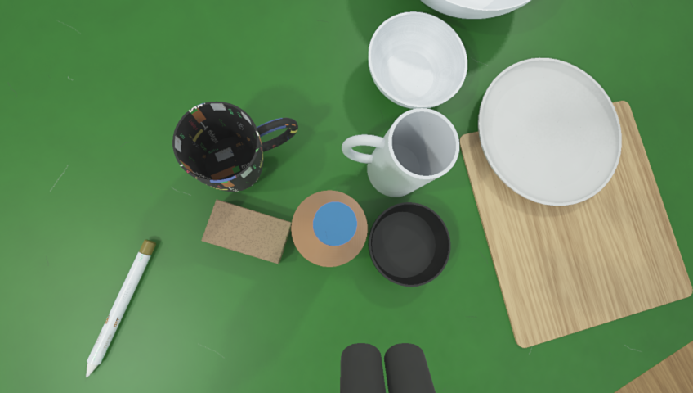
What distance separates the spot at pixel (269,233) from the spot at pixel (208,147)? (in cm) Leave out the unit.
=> 11.8
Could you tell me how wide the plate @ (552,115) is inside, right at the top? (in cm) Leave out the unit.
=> 18.0
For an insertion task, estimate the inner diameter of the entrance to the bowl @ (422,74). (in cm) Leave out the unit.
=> 10.9
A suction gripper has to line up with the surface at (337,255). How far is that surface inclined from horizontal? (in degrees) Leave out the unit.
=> 62
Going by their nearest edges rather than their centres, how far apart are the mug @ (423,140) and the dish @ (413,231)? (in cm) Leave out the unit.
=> 1.0
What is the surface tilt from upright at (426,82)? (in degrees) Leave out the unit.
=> 90
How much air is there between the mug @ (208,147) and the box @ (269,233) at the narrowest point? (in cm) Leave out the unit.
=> 1.0
